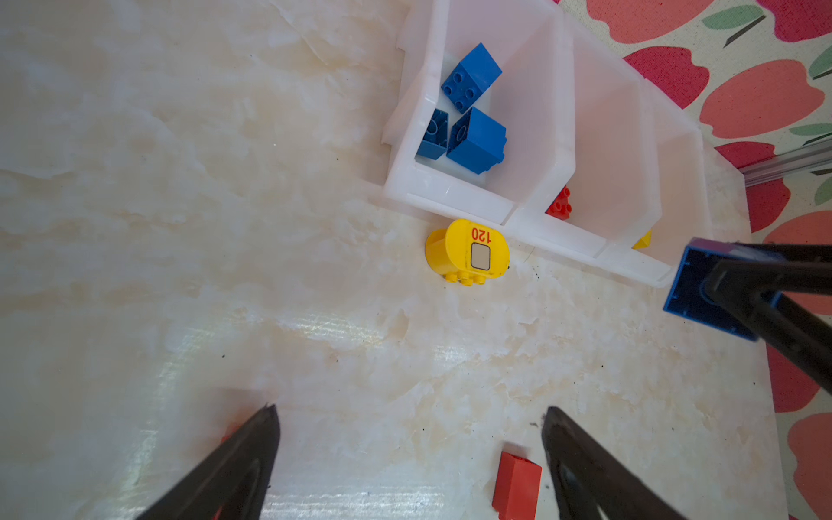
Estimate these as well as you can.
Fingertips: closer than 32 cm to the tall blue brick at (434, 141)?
Yes
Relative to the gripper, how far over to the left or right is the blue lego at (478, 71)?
Right 6.3 cm
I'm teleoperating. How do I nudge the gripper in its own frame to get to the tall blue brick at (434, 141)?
Right 2.4 cm, then up 5.7 cm, then forward 19.8 cm
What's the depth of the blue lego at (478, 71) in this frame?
~25.6 cm
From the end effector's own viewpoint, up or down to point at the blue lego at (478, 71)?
Up
